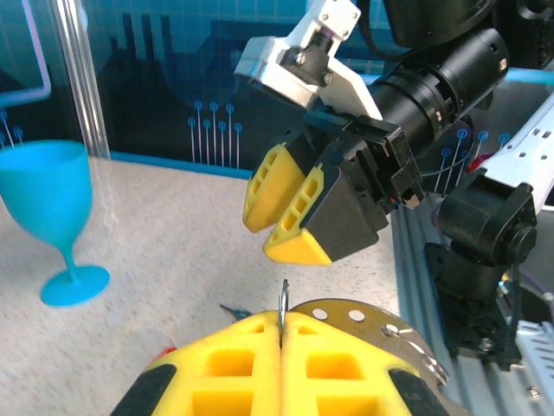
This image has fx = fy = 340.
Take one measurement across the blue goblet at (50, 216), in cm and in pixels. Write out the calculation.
Actual size ≈ 18.4 cm
Edge pixels: (37, 141), (67, 305)
Apparent size = sqrt((67 - 37)^2 + (305 - 141)^2) = 167 px
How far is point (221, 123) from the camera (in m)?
0.74
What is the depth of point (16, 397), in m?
0.28
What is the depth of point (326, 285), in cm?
42.9
